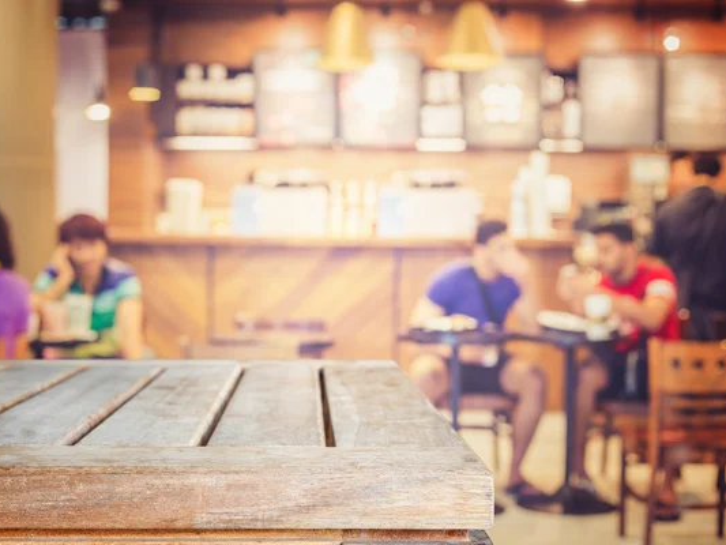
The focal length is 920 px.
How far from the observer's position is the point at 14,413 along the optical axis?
4.22ft

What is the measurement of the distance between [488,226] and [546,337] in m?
0.70

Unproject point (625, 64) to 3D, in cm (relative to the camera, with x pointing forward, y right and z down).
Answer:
(718, 203, -161)

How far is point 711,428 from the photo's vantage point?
11.4ft

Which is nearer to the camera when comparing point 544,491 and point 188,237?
point 544,491

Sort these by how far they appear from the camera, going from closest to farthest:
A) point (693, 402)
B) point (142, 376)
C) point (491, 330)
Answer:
point (142, 376) → point (693, 402) → point (491, 330)

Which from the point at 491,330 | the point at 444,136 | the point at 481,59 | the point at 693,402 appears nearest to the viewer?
the point at 693,402

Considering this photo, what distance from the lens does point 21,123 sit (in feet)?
21.0

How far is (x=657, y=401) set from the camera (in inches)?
134

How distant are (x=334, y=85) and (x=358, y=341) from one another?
2.09 meters

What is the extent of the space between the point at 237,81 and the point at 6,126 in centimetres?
178

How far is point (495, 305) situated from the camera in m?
4.51

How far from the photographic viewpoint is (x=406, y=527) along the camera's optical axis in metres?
1.02

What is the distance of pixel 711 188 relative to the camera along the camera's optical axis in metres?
5.34

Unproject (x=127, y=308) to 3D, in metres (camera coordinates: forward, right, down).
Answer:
(4.00, -1.02, 0.16)

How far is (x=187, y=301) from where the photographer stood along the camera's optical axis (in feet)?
19.9

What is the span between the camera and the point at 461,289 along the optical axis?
176 inches

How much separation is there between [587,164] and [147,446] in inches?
262

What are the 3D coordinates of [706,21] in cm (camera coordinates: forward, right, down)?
(741, 274, -200)

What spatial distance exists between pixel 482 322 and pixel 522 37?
347cm

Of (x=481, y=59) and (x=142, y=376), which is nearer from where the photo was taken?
(x=142, y=376)

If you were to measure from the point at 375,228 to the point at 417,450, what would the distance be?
5.26 metres

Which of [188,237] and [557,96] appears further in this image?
[557,96]
